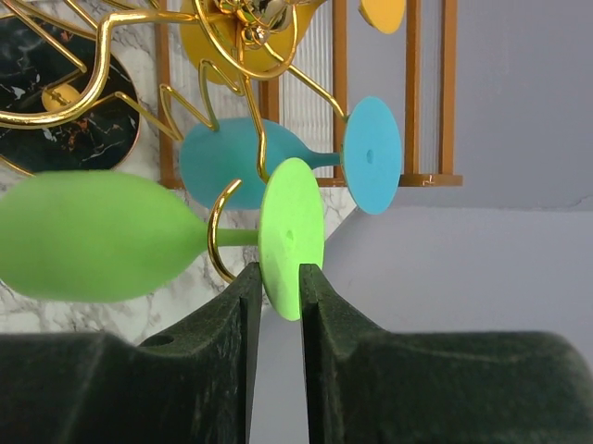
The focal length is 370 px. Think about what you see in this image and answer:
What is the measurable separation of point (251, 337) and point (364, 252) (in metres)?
0.627

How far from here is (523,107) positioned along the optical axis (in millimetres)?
586

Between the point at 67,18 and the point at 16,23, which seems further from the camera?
the point at 67,18

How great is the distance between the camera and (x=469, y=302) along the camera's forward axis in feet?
1.774

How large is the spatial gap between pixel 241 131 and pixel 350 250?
0.511 metres

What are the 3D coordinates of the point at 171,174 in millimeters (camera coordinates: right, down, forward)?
(-153, -60, 440)

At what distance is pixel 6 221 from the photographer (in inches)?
5.23

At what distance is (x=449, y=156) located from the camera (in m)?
0.385

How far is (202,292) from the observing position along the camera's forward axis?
1.659 ft

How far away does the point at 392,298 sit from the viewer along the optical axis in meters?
0.599

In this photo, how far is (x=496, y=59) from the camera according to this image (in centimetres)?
57.2

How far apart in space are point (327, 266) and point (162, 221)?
0.590 metres

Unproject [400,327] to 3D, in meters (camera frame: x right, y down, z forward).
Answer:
(0.153, 0.155, 0.542)

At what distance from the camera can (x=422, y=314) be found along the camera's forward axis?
54.9cm

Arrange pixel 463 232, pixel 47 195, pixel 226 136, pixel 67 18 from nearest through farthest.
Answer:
1. pixel 47 195
2. pixel 226 136
3. pixel 67 18
4. pixel 463 232

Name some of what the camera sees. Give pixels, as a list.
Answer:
- green wine glass (94,236)

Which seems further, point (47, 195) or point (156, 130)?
point (156, 130)

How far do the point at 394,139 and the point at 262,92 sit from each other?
0.172 m
